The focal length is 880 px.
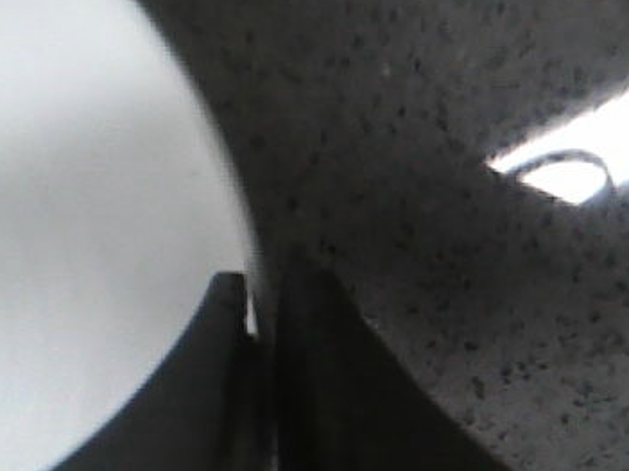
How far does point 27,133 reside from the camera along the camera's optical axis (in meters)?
0.162

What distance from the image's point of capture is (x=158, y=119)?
6.28 inches

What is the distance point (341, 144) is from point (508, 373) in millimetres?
54

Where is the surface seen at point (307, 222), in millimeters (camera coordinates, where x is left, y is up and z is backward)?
(1, 2, -170)

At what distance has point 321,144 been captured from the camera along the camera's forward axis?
166mm

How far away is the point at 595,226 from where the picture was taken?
0.165 m

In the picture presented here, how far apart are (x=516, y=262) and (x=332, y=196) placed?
0.120ft

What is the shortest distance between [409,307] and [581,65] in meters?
0.055

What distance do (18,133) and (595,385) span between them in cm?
11.8

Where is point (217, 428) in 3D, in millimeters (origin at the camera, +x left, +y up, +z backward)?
(9, -17, -81)

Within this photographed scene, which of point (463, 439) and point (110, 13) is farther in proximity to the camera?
point (110, 13)

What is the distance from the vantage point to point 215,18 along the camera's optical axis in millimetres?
163

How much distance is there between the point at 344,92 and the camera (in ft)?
0.538

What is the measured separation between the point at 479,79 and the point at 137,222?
0.069 m

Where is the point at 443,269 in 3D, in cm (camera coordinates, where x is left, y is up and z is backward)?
(-2.4, -0.6, -16.9)

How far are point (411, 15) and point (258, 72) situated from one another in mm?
30

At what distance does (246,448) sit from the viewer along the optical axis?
87 millimetres

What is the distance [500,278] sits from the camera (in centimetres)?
16.9

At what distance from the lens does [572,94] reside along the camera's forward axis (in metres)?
0.160

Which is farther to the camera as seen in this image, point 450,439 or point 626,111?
point 626,111
